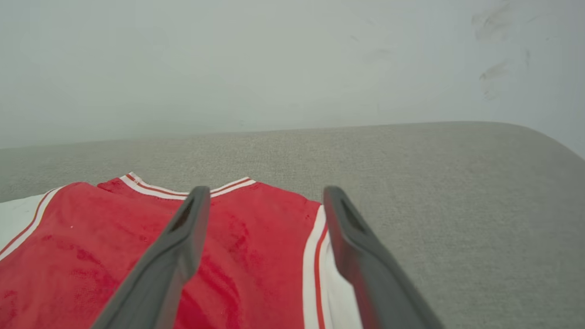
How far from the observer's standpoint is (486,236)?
9.66 inches

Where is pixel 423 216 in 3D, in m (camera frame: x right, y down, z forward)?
(0.116, 0.046, 0.264)

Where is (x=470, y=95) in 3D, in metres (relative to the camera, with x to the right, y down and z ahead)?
(0.332, -0.130, 0.570)

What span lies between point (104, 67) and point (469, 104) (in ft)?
2.338

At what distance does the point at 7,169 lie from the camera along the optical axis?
374mm

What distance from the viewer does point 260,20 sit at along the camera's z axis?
0.499 metres

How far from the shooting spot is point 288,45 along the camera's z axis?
522 millimetres

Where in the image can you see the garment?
[84, 263]

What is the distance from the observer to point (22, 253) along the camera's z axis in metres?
0.221

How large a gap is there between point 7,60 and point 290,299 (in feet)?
2.429

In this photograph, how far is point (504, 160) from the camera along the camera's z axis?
13.44 inches

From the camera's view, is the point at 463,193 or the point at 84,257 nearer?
the point at 84,257

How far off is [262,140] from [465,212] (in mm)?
255

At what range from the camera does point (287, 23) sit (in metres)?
0.503

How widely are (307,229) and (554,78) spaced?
0.595 metres

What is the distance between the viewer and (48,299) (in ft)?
0.607

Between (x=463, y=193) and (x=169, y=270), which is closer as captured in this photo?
(x=169, y=270)

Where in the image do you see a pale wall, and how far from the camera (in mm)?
(242, 47), 521 mm

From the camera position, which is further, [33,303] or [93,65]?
[93,65]
